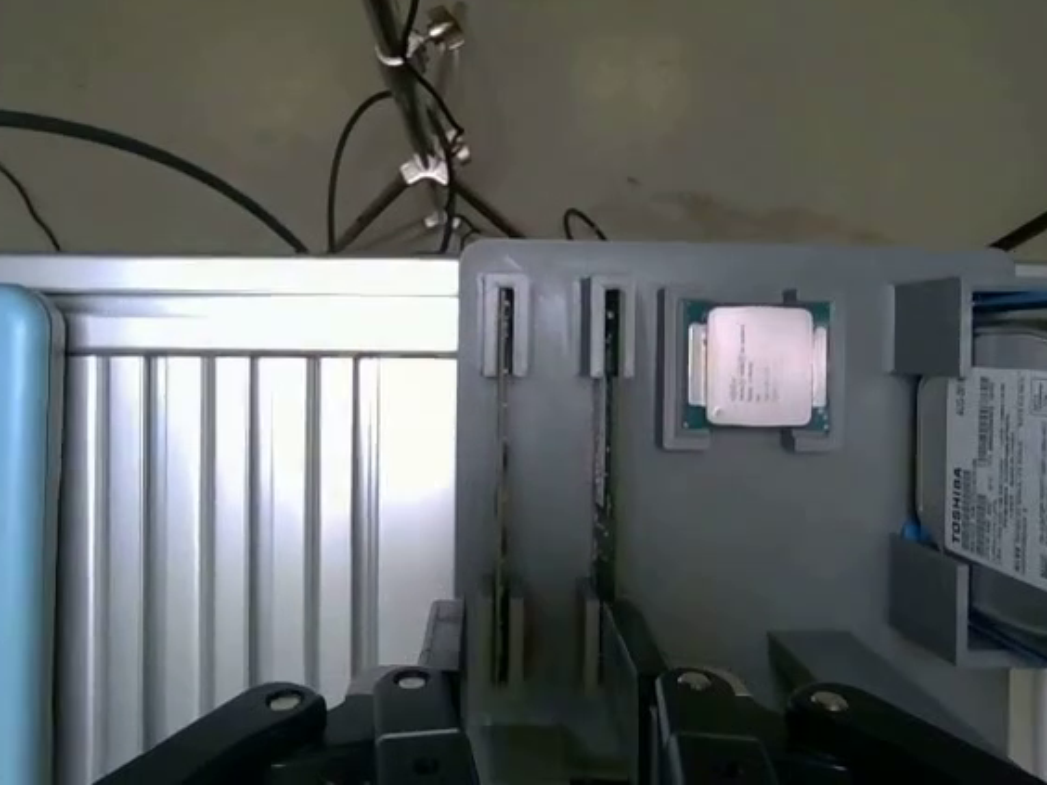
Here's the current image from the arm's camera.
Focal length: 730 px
Would you mind estimating how wide the square silver processor at (758, 357) is?
A) 2.6 cm B) 4.8 cm
B)
Quick one: depth of the square silver processor at (758, 357)?
A) 25.5 cm B) 53.0 cm
A)
